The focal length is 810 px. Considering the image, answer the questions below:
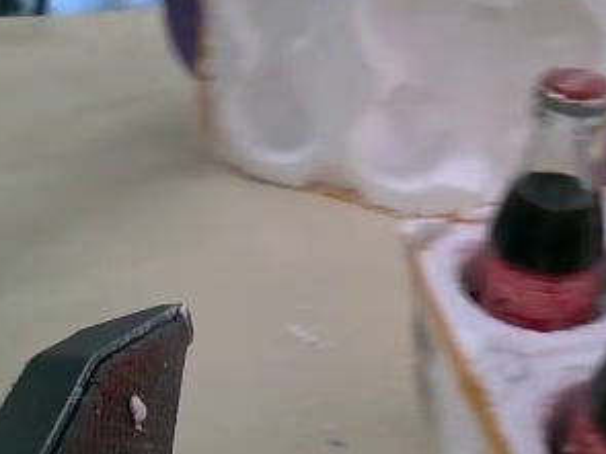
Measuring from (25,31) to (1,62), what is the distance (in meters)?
0.065

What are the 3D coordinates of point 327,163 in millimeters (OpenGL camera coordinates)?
(17, 41, -529)

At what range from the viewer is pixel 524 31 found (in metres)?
0.442

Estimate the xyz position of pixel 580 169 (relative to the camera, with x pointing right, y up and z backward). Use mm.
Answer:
(102, 21, -294)

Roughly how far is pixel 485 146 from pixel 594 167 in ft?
0.641

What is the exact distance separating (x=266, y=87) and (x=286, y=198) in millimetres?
77

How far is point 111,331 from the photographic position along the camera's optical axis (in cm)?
8.7

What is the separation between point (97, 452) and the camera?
0.072 metres

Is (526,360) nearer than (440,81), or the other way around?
(526,360)

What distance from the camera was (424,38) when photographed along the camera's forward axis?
1.523 ft

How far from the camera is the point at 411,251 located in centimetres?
35.4

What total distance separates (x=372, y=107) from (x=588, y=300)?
0.731 ft

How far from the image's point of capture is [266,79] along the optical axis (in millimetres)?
516

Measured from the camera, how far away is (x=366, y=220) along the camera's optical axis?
20.94 inches

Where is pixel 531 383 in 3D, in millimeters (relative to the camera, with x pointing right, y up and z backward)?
(83, -57, -287)

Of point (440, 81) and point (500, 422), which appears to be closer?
point (500, 422)

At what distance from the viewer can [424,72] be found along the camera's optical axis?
47.8 centimetres

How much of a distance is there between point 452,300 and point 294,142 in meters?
0.235

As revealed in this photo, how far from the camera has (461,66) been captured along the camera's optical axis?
46.7 centimetres

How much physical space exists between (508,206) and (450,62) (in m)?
0.181
